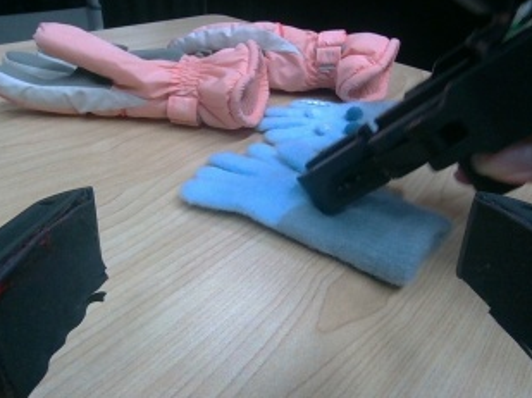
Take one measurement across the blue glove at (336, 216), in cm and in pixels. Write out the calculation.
Real span ≈ 12.9 cm
Endpoints: (207, 165), (429, 254)
Span in the image = √((429 - 207)² + (254 - 165)²) = 239 px
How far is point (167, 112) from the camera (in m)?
0.266
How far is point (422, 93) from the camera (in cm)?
18.1
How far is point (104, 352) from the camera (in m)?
0.134
